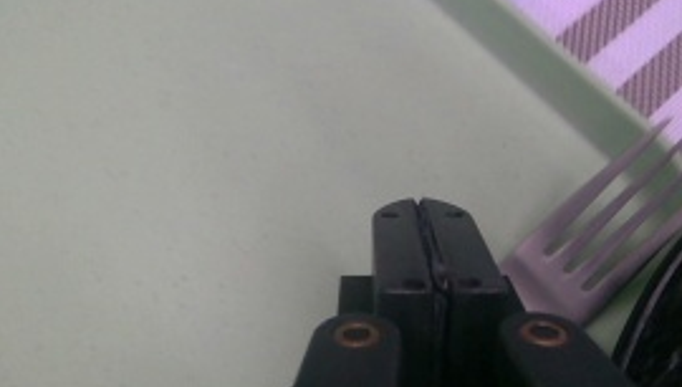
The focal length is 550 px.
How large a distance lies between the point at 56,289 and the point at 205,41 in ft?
0.257

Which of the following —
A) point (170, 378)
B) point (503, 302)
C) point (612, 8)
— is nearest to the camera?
point (503, 302)

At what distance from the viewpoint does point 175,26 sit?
165 millimetres

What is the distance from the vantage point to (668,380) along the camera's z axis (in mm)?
107

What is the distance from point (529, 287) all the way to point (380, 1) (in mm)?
92

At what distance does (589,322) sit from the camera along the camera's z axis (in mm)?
129

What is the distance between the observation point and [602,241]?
0.442 ft

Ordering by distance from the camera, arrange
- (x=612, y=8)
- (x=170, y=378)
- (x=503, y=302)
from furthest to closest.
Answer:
1. (x=612, y=8)
2. (x=170, y=378)
3. (x=503, y=302)

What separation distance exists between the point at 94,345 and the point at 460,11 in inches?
5.13

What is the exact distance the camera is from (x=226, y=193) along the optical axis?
146 millimetres

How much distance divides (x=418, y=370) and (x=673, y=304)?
2.80 inches

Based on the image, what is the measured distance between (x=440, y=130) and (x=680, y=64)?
0.073m

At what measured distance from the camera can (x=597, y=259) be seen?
132 mm

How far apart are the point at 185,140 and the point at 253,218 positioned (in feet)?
0.098

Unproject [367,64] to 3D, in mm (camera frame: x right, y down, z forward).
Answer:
(8, -36, 156)

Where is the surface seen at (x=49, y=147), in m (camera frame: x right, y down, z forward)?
(-0.079, -0.012, 0.154)

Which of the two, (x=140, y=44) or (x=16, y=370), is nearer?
(x=16, y=370)

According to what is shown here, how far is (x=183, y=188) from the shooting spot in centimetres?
14.8

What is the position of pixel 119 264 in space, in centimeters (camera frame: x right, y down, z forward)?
(-5.6, 1.8, 14.2)

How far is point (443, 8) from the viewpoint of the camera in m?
0.159

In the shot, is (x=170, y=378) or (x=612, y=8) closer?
(x=170, y=378)

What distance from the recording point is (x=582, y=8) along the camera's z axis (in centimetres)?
16.1
